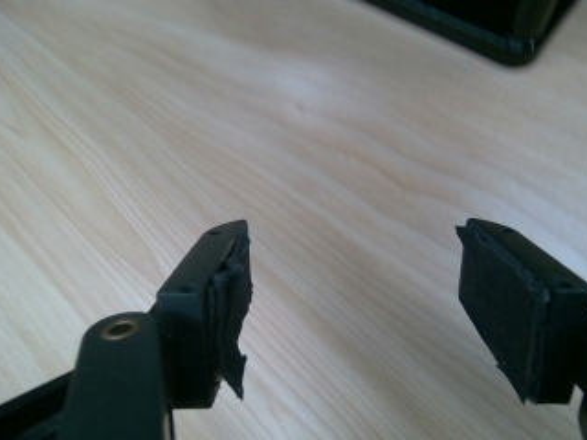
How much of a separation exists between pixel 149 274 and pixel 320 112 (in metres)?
0.117

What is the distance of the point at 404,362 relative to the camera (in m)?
0.156

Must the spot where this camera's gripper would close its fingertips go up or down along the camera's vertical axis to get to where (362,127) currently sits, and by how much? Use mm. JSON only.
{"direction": "up", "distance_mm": 53}

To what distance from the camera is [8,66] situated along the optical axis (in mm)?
275

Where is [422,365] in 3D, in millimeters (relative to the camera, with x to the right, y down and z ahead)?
(51, 58, 154)

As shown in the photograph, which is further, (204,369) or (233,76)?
(233,76)

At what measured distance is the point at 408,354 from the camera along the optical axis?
157 mm

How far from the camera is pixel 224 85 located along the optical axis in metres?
0.227

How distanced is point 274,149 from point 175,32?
0.112 metres

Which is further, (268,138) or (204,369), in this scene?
(268,138)

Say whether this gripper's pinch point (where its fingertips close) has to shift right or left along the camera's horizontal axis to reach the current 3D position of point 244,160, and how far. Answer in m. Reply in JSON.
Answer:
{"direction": "left", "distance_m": 0.042}

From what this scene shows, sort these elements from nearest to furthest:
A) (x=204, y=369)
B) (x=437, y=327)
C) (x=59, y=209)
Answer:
(x=204, y=369) < (x=437, y=327) < (x=59, y=209)

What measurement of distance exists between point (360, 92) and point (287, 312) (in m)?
0.117

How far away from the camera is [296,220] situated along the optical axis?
0.189 metres

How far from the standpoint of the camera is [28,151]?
24.3cm

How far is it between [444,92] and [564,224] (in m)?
0.083

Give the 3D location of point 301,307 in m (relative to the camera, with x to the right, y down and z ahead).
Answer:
(0.004, 0.038, 0.174)

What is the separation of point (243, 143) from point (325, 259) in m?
0.077

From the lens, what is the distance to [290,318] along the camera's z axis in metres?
0.174

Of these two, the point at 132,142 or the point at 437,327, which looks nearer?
the point at 437,327

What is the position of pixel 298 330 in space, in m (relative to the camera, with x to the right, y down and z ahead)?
(0.002, 0.048, 0.171)

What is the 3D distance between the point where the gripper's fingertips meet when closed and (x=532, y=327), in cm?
5.2

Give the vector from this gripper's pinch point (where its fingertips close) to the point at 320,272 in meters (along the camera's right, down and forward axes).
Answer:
(-0.005, 0.017, 0.066)

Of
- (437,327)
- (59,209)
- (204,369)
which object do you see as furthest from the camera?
(59,209)

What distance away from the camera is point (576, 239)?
15.5 cm

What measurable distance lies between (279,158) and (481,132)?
98 mm

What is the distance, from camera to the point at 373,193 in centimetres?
18.4
